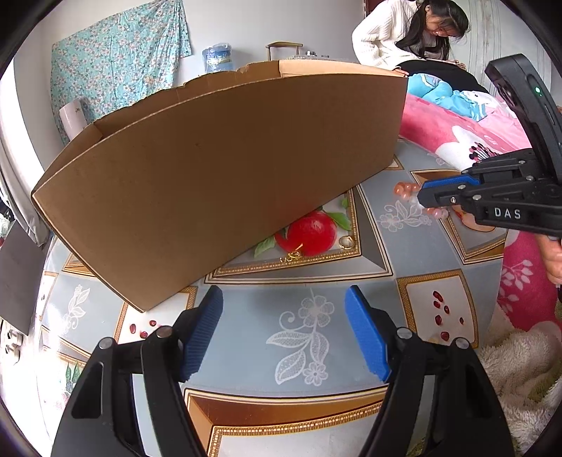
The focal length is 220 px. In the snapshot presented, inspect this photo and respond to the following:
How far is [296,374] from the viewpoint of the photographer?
0.328 ft

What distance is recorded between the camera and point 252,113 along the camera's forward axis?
0.295ft

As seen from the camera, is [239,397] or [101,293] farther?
[101,293]

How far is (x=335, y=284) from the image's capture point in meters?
0.136

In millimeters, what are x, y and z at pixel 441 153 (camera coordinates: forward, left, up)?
(261, -260, 136)

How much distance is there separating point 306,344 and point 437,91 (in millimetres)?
827

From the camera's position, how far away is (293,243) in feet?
0.527

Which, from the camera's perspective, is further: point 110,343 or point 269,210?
point 269,210

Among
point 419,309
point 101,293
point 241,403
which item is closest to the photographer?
point 241,403

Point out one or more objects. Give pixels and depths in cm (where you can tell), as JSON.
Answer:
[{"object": "bracelet", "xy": [404, 190]}, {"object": "patterned mat", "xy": [246, 355], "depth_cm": 10.9}]

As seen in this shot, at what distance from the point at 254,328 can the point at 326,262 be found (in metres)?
0.066

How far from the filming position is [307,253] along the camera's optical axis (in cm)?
15.4

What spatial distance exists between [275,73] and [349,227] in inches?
10.99

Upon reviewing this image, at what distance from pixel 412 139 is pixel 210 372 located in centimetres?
41.7

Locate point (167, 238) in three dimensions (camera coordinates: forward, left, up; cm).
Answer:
(10.6, 6.1, -0.1)

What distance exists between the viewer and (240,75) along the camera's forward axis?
0.803 ft

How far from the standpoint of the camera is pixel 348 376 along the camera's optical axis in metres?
0.096

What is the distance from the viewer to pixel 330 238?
162mm
